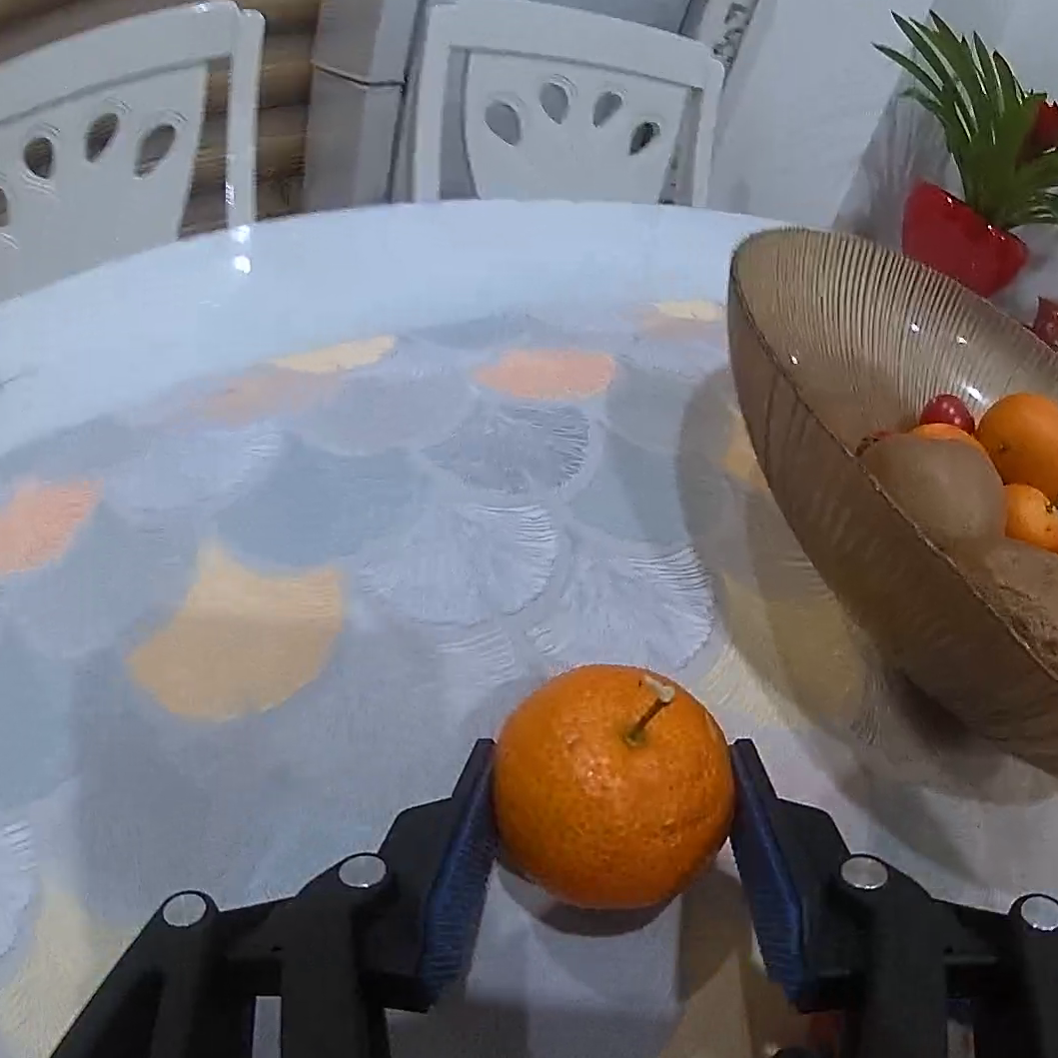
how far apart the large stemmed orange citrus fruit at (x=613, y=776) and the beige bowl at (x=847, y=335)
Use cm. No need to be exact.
Roughly 23 centimetres in a straight line.
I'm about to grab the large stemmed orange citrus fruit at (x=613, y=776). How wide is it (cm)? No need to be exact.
I'd estimate 4 centimetres.
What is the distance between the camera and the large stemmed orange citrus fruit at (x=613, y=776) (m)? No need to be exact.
Close to 0.09 metres.
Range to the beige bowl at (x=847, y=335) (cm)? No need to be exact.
The beige bowl at (x=847, y=335) sits about 24 centimetres away.
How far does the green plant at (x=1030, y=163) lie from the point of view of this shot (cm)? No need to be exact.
The camera is 39 centimetres from the green plant at (x=1030, y=163).
